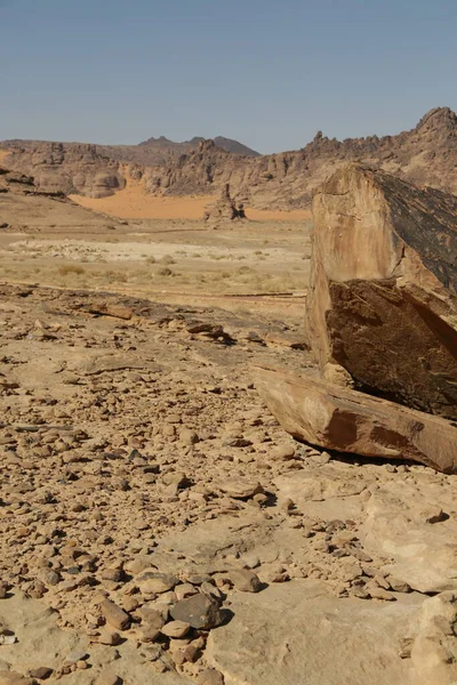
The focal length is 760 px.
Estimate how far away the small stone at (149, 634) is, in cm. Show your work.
Opposite edges: (140, 634), (160, 634)
True size ~ 10.4 cm
Size in the image = 160 - 140 = 20 px
Distance from the camera = focal length * true size / size in the image = 760 * 10.4 / 20 = 395.2 cm
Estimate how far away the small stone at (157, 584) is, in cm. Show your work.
Opposite edges: (135, 580), (179, 582)
True size ~ 25.1 cm
Size in the image = sqrt((179 - 135)**2 + (582 - 580)**2) = 44 px
Distance from the camera = focal length * true size / size in the image = 760 * 25.1 / 44 = 433.5 cm
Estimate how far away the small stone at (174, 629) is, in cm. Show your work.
Opposite edges: (161, 629), (190, 630)
True size ~ 15.4 cm
Size in the image = sqrt((190 - 161)**2 + (630 - 629)**2) = 29 px
Distance from the camera = focal length * true size / size in the image = 760 * 15.4 / 29 = 403.6 cm
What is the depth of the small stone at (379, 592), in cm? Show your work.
Opposite edges: (367, 591), (395, 598)
True size ~ 16.9 cm
Size in the image = sqrt((395 - 367)**2 + (598 - 591)**2) = 29 px
Distance from the camera = focal length * true size / size in the image = 760 * 16.9 / 29 = 442.9 cm
